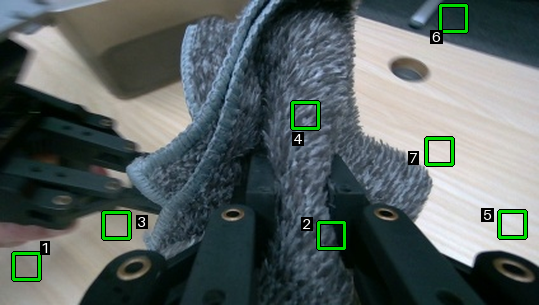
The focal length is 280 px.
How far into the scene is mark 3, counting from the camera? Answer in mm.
245 mm.
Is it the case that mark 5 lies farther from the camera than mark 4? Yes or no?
Yes.
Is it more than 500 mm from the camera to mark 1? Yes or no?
No.
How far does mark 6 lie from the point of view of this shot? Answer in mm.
1584 mm.
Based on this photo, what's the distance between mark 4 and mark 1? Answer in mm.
275 mm.
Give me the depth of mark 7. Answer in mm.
284 mm.
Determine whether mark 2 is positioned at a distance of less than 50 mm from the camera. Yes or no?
No.
